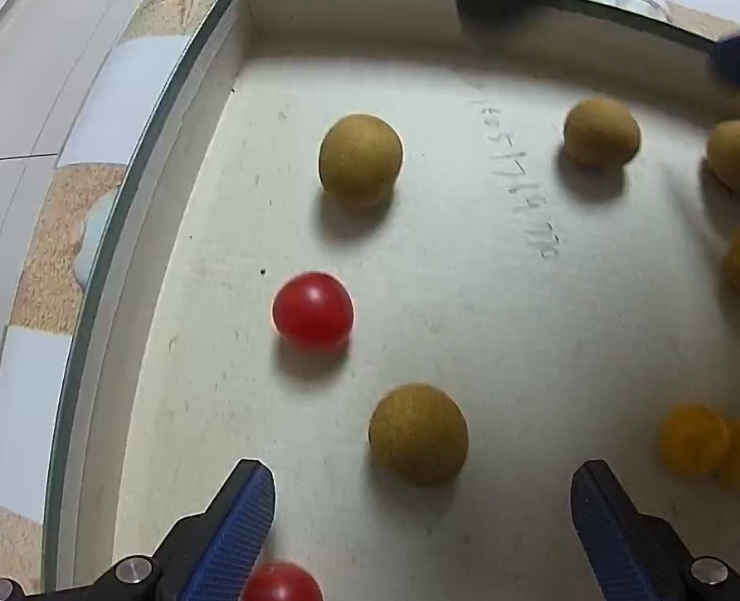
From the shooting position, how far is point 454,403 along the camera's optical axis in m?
0.127

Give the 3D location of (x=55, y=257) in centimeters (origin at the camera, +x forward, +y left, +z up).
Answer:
(16.5, 11.8, 1.8)

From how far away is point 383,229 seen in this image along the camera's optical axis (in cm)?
15.6

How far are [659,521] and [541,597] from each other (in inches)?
2.44

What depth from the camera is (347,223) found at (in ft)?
0.518

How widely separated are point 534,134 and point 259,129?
96 millimetres

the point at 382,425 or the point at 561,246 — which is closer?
the point at 382,425

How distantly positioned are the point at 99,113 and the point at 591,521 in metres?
0.221

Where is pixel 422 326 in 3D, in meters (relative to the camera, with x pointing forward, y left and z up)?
(0.147, -0.015, -0.007)

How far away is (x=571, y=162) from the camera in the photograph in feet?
0.522

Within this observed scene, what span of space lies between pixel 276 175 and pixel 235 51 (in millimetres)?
58

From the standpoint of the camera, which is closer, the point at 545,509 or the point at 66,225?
the point at 545,509

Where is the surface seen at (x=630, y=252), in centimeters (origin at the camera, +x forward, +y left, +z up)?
(14.9, -8.3, 1.6)

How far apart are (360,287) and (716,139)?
134mm

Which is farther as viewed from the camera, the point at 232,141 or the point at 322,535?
the point at 232,141

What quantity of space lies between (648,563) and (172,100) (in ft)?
0.566

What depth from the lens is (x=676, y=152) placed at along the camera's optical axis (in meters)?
0.159

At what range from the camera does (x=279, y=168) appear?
0.167 metres

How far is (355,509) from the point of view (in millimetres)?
134

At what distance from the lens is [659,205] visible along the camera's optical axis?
0.153 meters

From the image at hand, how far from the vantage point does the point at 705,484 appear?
126 millimetres

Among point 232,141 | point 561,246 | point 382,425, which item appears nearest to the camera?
point 382,425

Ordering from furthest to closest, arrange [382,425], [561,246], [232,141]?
[232,141] > [561,246] > [382,425]
